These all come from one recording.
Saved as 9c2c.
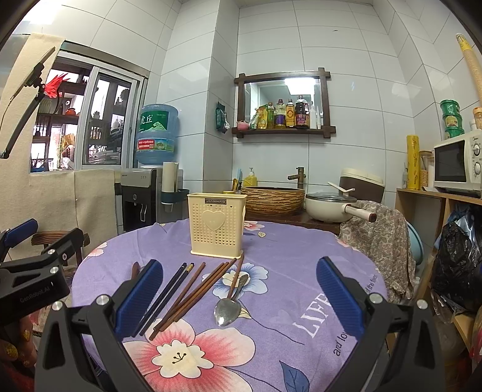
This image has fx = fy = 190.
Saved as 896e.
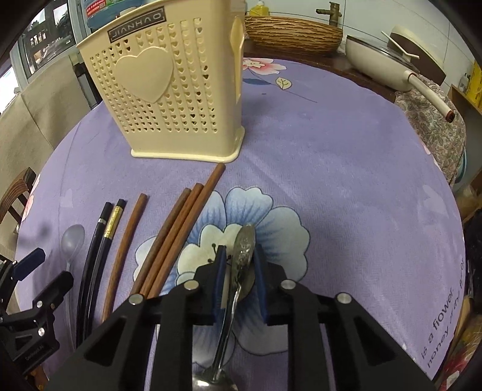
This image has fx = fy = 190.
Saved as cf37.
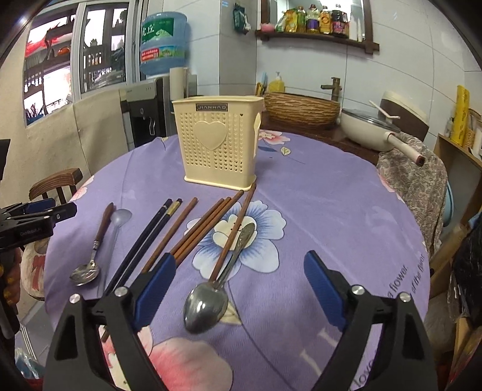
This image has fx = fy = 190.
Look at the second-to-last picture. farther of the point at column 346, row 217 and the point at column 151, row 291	The point at column 346, row 217.
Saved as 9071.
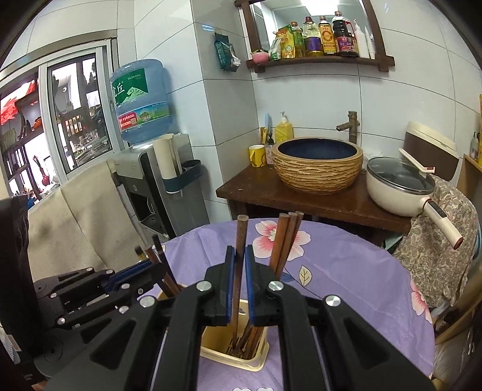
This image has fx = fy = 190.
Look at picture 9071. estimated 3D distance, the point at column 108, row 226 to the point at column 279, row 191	90.4cm.
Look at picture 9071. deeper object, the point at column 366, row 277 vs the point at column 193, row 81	The point at column 193, row 81.
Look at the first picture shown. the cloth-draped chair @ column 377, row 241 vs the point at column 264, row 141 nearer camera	The cloth-draped chair @ column 377, row 241.
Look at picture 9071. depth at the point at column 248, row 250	11.4cm.
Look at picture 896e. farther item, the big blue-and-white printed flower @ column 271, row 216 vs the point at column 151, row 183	The point at column 151, row 183.
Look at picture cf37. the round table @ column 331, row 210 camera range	26.3cm.
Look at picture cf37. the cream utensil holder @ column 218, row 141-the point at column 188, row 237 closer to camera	The point at column 188, row 237.
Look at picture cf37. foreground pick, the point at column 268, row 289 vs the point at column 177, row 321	The point at column 177, row 321.
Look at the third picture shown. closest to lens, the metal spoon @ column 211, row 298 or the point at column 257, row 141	The metal spoon @ column 211, row 298.
